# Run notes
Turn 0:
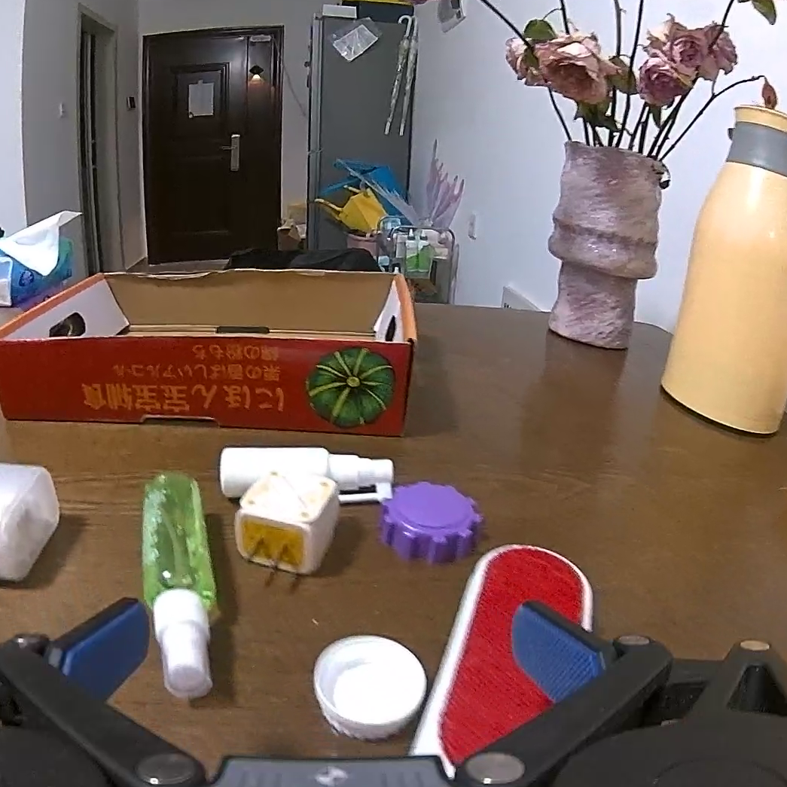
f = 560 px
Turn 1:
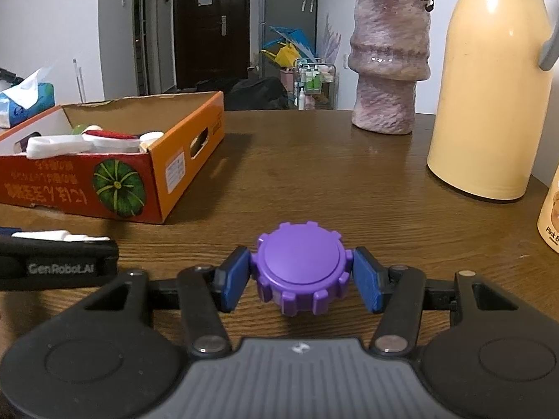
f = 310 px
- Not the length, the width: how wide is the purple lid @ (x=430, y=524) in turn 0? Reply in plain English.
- To grasp the purple lid @ (x=430, y=524) in turn 0, the gripper must open about 5.3 centimetres.
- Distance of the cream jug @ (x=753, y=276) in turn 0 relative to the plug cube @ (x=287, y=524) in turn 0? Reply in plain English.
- The 3D distance between the plug cube @ (x=287, y=524) in turn 0 and the cream jug @ (x=753, y=276) in turn 0 comes to 45.3 centimetres.
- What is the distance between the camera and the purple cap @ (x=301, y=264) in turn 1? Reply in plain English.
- The range from the camera to the purple cap @ (x=301, y=264) in turn 1 is 13.3 centimetres.
